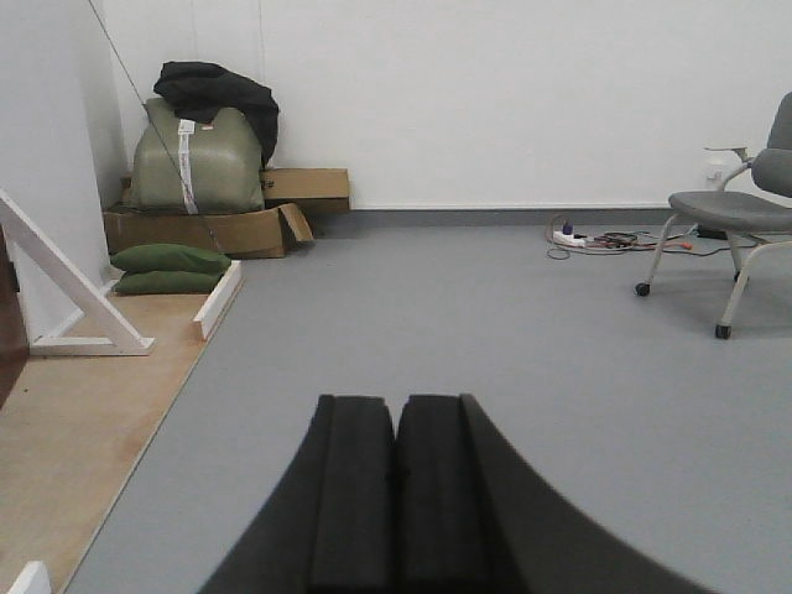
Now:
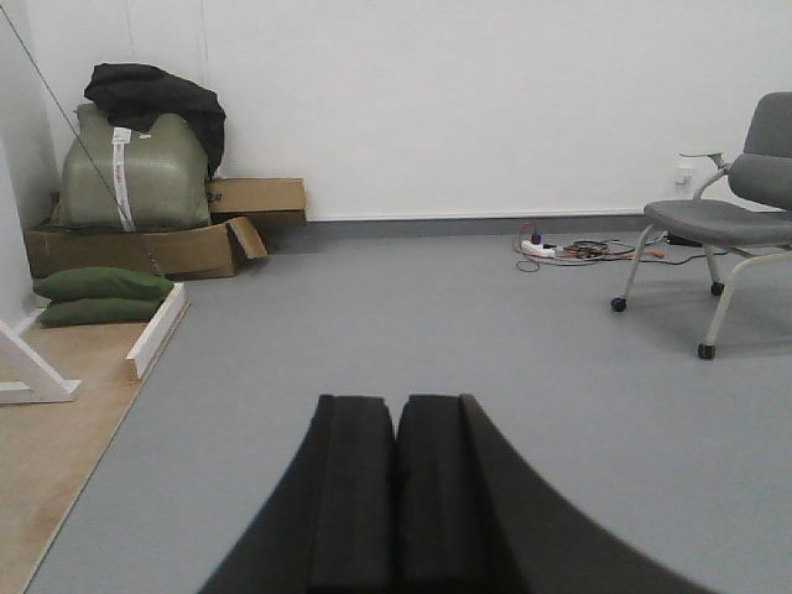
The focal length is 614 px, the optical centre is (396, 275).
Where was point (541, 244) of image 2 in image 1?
[572, 234]
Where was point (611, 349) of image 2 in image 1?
[632, 328]
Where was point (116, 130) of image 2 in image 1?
[182, 122]
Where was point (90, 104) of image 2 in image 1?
[159, 98]
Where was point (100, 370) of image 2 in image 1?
[170, 331]
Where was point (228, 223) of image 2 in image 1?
[279, 208]
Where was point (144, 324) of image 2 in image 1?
[207, 294]
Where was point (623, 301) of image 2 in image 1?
[646, 286]
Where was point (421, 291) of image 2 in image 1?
[455, 274]
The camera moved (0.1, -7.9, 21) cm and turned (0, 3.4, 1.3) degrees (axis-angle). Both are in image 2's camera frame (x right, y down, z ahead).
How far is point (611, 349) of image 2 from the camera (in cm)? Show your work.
Same point in image 1: (632, 328)
Lens distortion: small
Without the rotation = (632, 328) rotated by (0, -3.4, -1.3) degrees = (592, 322)
Disparity in y = 322 − 349 = -27 px
Pixels from centre = 322 − 275 = 47 px
Depth = (focal length × move down − pixels from centre × move ahead) / disparity = (614 × (-7.9) − 47 × 21) / (-27) = (-4850.6 − 987) / (-27) = -5837.6 / (-27) = 216.2 cm
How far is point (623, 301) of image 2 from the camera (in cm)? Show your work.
Same point in image 1: (646, 286)
Lens distortion: small
Without the rotation = (646, 286) rotated by (0, -3.4, -1.3) degrees = (605, 281)
Disparity in y = 281 − 301 = -20 px
Pixels from centre = 281 − 275 = 6 px
Depth = (focal length × move down − pixels from centre × move ahead) / disparity = (614 × (-7.9) − 6 × 21) / (-20) = (-4850.6 − 126) / (-20) = -4976.6 / (-20) = 248.8 cm
